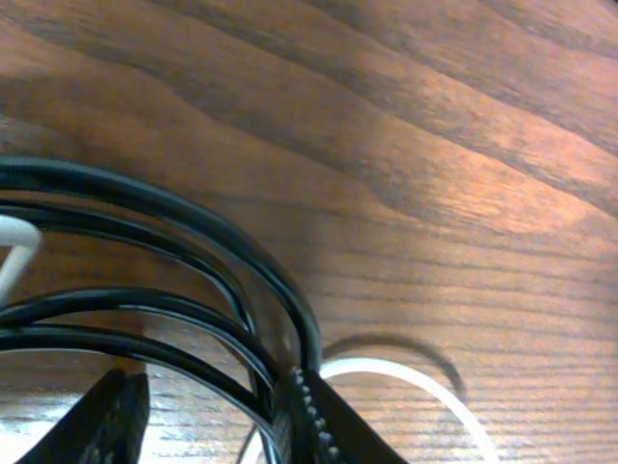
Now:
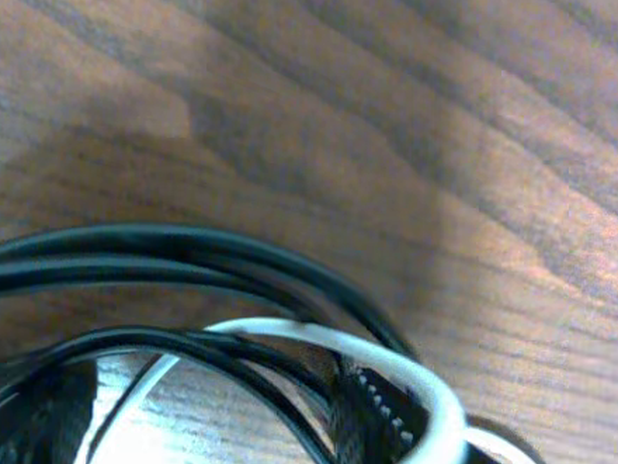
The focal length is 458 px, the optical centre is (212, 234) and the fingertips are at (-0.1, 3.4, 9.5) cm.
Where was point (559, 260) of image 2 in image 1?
[393, 193]
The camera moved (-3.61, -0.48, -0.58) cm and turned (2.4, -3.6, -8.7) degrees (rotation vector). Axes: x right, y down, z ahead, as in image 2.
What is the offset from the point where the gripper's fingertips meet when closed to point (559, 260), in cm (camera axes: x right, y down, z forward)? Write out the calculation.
Match in image 1: (393, 193)
Lens distortion: small
Without the rotation = (393, 193) rotated by (-2.4, 3.6, 8.7) degrees = (430, 242)
Shift in x = 430 − 559 = -129 px
Pixels from centre = 430 − 212 = 218 px
Depth = (focal length × move right − pixels from centre × move ahead) ÷ shift = (458 × (-3.61) − 218 × (-0.58)) ÷ (-129) = (-1653.38 − (-126.44)) ÷ (-129) = -1526.94 ÷ (-129) = 11.8 cm
Right of the camera ≈ 9.1 cm
Down from the camera ≈ 0.7 cm
Offset = (right, down, depth) − fingertips = (9.1, 0.7, 11.8) − (-0.1, 3.4, 9.5) = (9.2, -2.7, 2.3) cm
Between the fingers? no
